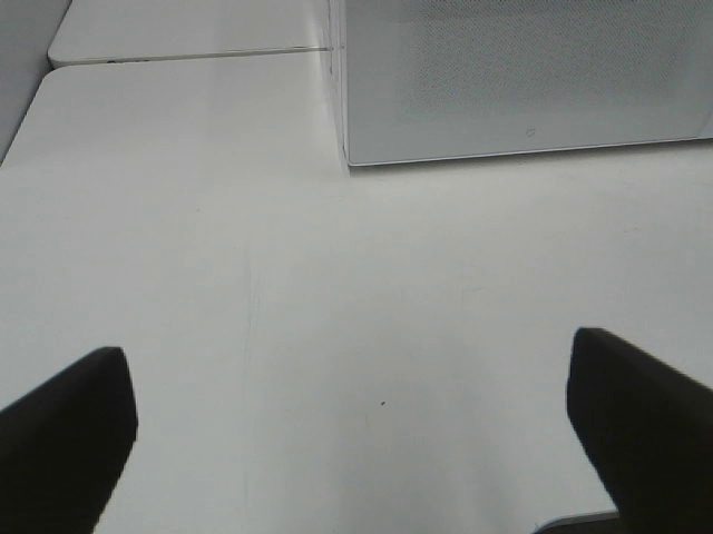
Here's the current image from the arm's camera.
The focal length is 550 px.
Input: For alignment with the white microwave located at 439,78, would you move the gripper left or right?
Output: Right
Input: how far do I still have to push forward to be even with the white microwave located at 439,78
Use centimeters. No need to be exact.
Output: 38 centimeters
